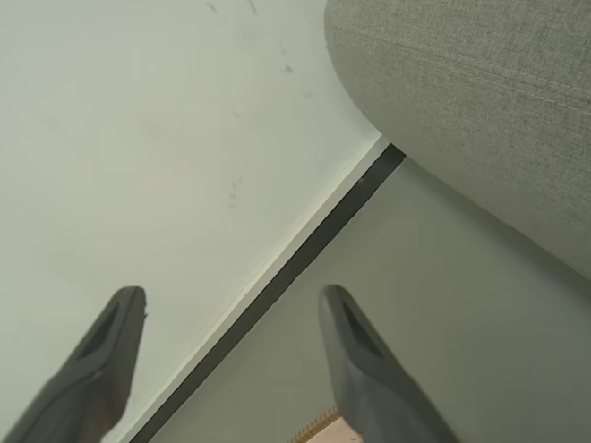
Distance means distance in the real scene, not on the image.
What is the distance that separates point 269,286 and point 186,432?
0.364m

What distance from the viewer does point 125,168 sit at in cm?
62.4

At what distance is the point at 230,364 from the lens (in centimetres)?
83.8

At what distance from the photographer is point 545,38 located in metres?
0.235

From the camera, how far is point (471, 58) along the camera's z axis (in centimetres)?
28.1

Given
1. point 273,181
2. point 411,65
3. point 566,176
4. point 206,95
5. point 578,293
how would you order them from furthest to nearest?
point 273,181
point 206,95
point 578,293
point 411,65
point 566,176

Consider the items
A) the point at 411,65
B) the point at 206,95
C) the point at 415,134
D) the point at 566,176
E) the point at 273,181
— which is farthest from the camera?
the point at 273,181

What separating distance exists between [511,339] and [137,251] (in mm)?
547

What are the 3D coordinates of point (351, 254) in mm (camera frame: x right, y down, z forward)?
(94, 58, 753)

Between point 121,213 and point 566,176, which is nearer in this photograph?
point 566,176

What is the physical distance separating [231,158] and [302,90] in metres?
0.140

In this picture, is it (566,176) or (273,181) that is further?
(273,181)

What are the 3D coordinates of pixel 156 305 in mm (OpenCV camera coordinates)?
(-253, 151, 749)

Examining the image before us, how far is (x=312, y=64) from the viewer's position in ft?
2.115

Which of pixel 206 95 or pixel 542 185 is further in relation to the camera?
pixel 206 95

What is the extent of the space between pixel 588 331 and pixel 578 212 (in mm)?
277

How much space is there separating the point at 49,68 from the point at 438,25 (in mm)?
464

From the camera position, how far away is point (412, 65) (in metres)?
0.337

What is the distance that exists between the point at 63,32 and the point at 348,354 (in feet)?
1.922

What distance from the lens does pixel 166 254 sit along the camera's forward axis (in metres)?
0.709

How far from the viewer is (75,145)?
23.12 inches

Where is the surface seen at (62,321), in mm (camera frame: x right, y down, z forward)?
(-410, 173, 701)

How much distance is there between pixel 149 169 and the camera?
0.635m
